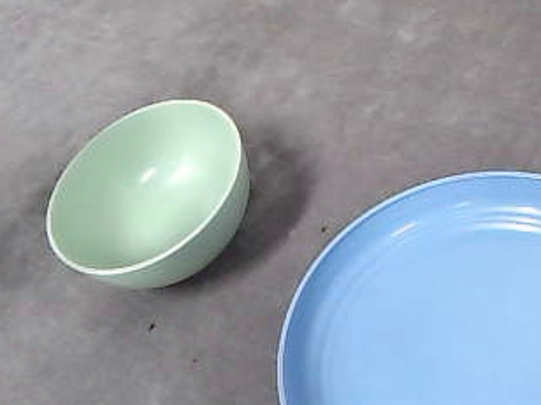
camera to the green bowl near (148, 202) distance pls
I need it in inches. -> 21.6
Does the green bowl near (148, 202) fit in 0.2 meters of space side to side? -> Yes
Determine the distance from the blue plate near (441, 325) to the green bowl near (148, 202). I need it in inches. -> 9.2
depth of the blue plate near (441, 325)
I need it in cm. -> 40.9
